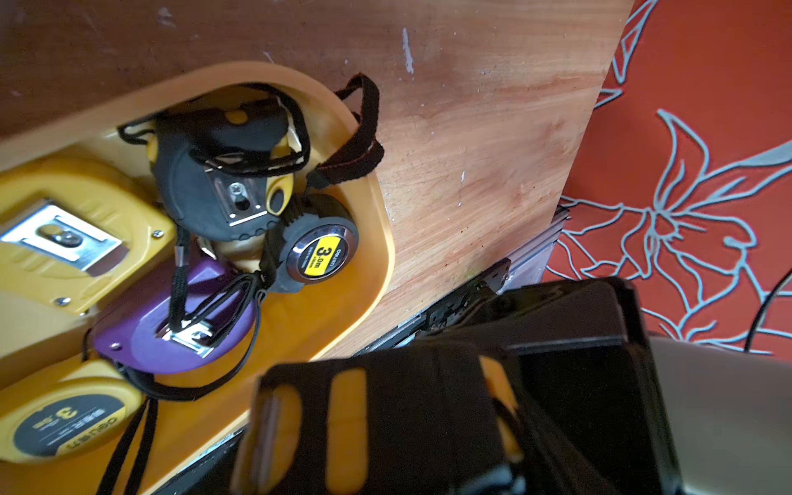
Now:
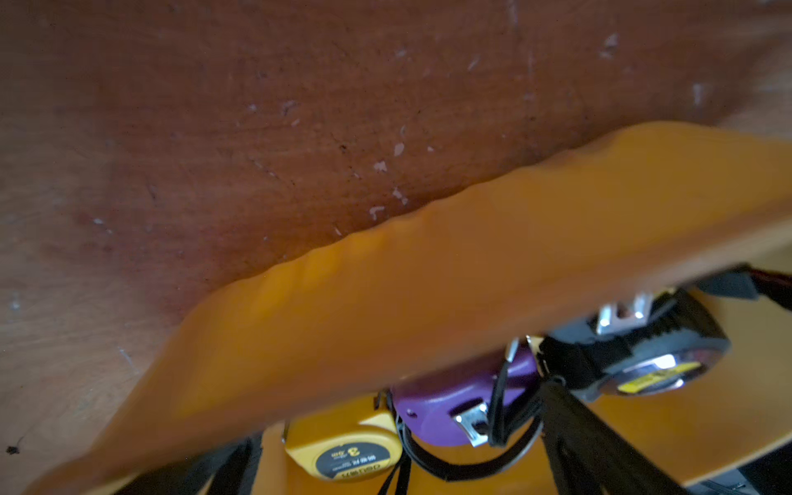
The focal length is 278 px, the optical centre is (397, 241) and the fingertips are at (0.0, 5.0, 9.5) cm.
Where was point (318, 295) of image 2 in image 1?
out of view
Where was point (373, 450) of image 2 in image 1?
[95, 403]
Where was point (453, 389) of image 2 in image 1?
[145, 310]
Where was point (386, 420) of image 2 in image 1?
[101, 368]
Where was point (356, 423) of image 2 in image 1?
[57, 381]
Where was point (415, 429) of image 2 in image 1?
[130, 362]
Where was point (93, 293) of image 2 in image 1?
out of view
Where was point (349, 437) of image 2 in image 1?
[51, 397]
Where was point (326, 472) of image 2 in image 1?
[40, 450]
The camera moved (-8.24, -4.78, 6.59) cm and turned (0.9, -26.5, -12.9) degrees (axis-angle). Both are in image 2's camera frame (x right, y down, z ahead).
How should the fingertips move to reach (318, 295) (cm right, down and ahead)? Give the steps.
In image 1: out of view, so can't triangulate
Depth by eye ~ 8.6 cm
Right of the camera = (x - centre x) * depth / focal length = (318 - 397) * 8.6 / 278 = -2.4 cm
Down from the camera = (y - centre y) * depth / focal length = (295 - 241) * 8.6 / 278 = 1.7 cm
Offset = (right, down, depth) - fingertips = (-2.4, 1.7, 8.6) - (0.0, 5.0, 9.5) = (-2.4, -3.3, -0.9) cm
Between the fingers? no
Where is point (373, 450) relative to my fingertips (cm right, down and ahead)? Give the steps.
In image 1: (95, 403)
Lens distortion: small
Corrected for the turn = (95, 403) rotated by (-0.9, 26.5, 12.9) degrees = (271, 321)
Disparity in y = 321 - 450 = -129 px
Pixels from centre = 321 - 241 = 80 px
Depth = (focal length * move down - pixels from centre * move ahead) / disparity = (278 * (-4.78) - 80 * 6.59) / (-129) = (-1328.84 - 527.2) / (-129) = -1856.04 / (-129) = 14.4 cm
Right of the camera ~ -1.3 cm
Down from the camera ~ 10.2 cm
Offset = (right, down, depth) - fingertips = (-1.3, 10.2, 14.4) - (0.0, 5.0, 9.5) = (-1.3, 5.2, 4.9) cm
Between the fingers? no
